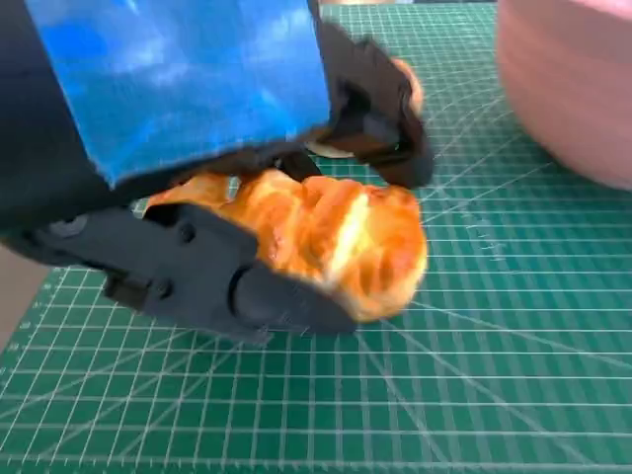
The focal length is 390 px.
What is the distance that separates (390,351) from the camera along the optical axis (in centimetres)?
14.8

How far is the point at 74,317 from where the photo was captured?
163mm

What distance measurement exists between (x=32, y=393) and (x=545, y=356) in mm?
191

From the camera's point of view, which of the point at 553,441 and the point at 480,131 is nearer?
the point at 553,441

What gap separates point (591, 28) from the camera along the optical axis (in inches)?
5.63

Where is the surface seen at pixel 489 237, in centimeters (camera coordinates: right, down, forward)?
(8.3, -0.1, 18.4)

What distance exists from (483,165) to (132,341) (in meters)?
0.200

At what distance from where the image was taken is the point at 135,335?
156 millimetres

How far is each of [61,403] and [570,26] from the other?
23.9 centimetres

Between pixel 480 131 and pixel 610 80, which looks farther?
pixel 480 131

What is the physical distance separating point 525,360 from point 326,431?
79 mm

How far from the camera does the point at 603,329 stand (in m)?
0.151

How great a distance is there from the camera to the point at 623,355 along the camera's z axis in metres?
0.144

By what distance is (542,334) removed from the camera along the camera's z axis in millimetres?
151

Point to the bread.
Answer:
[336,232]

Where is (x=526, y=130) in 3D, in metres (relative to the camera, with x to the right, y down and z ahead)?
(0.122, -0.062, 0.221)

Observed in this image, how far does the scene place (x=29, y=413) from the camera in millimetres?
136

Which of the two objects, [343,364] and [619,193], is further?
[619,193]
